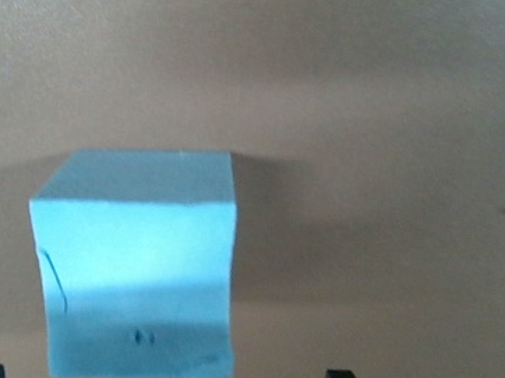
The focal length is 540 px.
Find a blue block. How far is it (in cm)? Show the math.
Position in the image: (140, 275)
Endpoints: (40, 264), (231, 267)
Apparent size = √((231 - 40)² + (267 - 264)²) = 191 px
True size ≈ 5.1 cm
Depth = focal length × true size / apparent size = 540 × 5.1 / 191 = 14.4 cm
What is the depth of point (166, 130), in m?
0.201
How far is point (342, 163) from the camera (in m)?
0.204
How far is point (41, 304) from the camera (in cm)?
22.5
